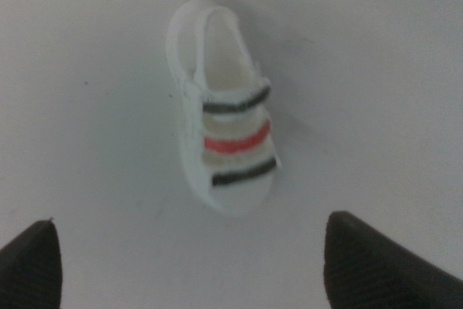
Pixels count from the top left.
Give the straight-line distance between the shoe located at (231, 163) and the tool tip.
1) 720 millimeters
2) 406 millimeters
3) 229 millimeters
4) 129 millimeters
4
